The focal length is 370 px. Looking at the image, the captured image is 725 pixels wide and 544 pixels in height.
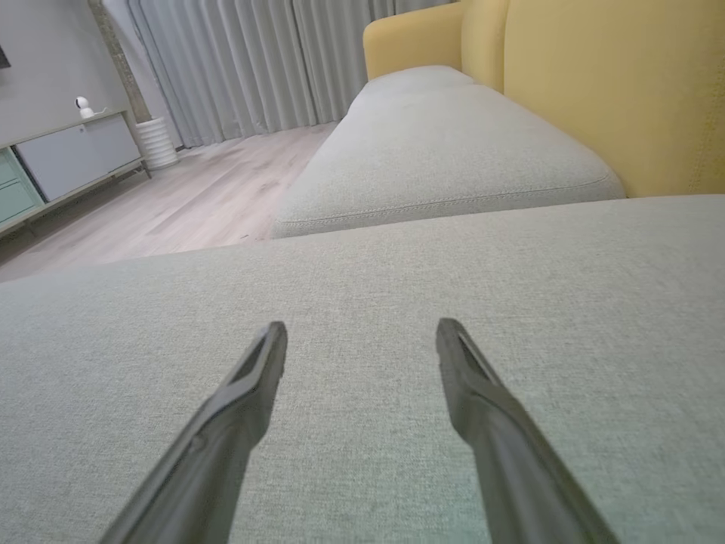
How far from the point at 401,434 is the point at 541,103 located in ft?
3.35

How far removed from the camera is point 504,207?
555mm

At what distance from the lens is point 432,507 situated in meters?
0.15

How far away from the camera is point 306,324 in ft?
0.85

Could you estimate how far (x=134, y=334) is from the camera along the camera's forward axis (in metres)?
0.29

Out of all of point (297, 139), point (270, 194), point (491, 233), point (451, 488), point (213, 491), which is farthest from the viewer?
point (297, 139)

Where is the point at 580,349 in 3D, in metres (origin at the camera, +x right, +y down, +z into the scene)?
(0.120, 0.043, 0.204)

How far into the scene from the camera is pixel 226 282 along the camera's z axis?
340 mm

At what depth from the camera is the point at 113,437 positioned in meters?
0.20

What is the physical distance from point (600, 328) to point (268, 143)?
3305mm

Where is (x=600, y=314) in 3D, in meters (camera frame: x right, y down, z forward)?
(0.144, 0.026, 0.225)

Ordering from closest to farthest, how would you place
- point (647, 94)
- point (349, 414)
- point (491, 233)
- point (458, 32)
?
point (349, 414) < point (491, 233) < point (647, 94) < point (458, 32)

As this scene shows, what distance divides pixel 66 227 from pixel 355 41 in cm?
259.4

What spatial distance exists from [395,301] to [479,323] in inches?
2.40

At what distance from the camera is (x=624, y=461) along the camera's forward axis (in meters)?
0.15

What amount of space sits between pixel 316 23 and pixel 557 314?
12.010ft

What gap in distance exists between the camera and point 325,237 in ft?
1.36

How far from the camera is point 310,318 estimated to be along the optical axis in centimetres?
26.4

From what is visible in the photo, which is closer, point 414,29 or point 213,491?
point 213,491

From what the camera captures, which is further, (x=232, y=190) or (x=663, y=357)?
(x=232, y=190)

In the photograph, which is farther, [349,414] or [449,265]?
[449,265]

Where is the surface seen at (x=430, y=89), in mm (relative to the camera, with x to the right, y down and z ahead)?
(244, -653, 1393)

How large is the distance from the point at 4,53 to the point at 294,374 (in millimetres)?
3069
